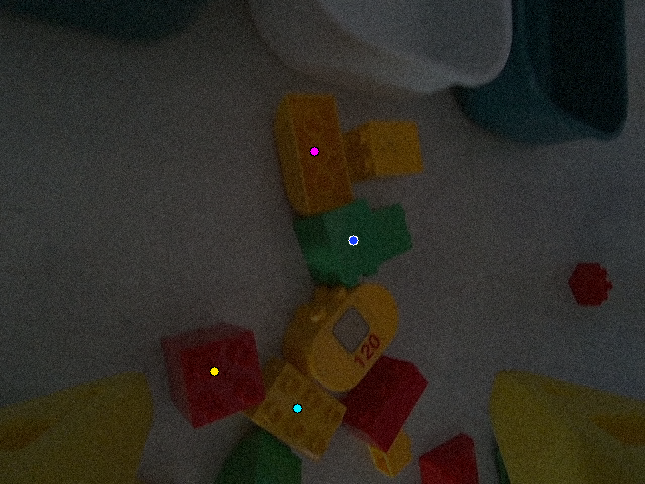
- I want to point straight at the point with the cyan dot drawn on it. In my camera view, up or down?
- Down
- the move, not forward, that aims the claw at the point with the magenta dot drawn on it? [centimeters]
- Left by 0.1 cm, up by 2.2 cm
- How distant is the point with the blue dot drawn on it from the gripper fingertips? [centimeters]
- 12.5 cm
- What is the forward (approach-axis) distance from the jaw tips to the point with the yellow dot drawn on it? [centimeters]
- 5.1 cm
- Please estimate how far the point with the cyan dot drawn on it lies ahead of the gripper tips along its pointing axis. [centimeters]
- 7.4 cm
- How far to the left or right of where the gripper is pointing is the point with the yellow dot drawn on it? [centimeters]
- Left by 4.1 cm
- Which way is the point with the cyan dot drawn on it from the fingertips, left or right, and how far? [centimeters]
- Left by 1.0 cm
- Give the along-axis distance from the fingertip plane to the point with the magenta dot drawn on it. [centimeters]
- 14.8 cm
